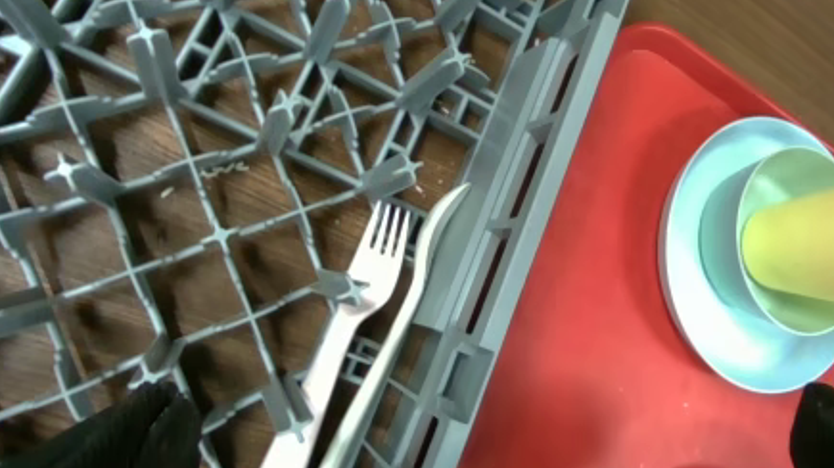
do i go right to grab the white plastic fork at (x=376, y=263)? no
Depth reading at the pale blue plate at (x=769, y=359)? 42.5 centimetres
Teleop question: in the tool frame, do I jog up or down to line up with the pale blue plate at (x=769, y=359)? down
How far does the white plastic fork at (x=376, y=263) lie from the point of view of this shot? 30.2 centimetres
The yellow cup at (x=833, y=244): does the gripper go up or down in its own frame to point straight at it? down
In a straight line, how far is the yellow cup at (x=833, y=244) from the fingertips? 31.6 centimetres
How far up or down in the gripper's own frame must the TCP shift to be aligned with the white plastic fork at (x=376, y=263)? down 9.0 centimetres
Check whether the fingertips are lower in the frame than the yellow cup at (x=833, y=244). yes
